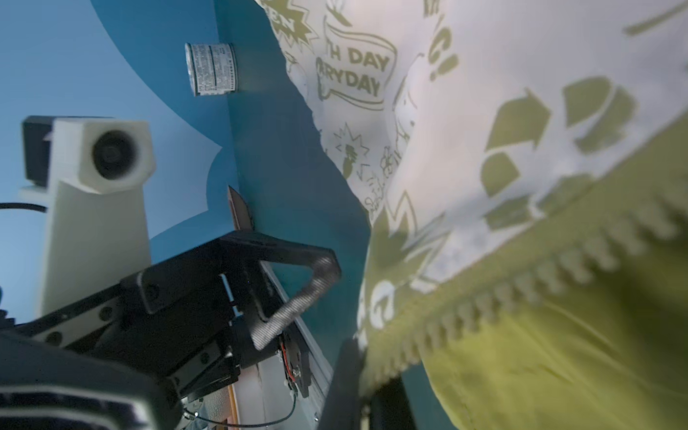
additional distance the surface at (333, 32) beyond the surface at (329, 424) ... 88mm
depth of the surface at (610, 426) ... 101mm
lens-to-surface at (164, 48) distance ... 614mm
depth of the surface at (144, 278) ... 163mm
dist the surface at (144, 278) to the surface at (164, 48) ... 613mm
